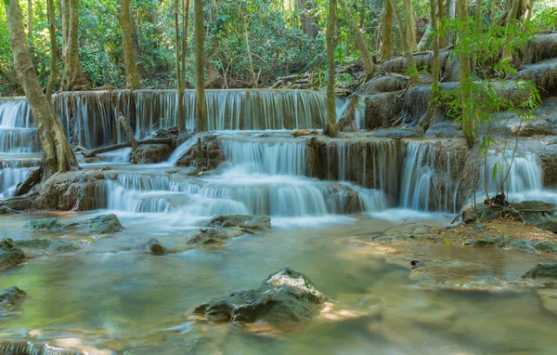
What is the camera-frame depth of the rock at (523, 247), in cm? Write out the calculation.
Opposite edges: (509, 245), (540, 251)
Real size across the view ≈ 36.6 cm
Size in pixels = sqrt((540 - 509)^2 + (251 - 245)^2) = 32 px
Focal length ≈ 470 px
Depth = focal length * real size / size in pixels = 470 * 36.6 / 32 = 537.6 cm
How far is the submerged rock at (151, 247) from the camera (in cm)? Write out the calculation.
Opposite edges: (141, 243), (166, 253)
Real size across the view ≈ 33.2 cm
Size in pixels = sqrt((166 - 141)^2 + (253 - 243)^2) = 27 px
Depth = focal length * real size / size in pixels = 470 * 33.2 / 27 = 577.9 cm
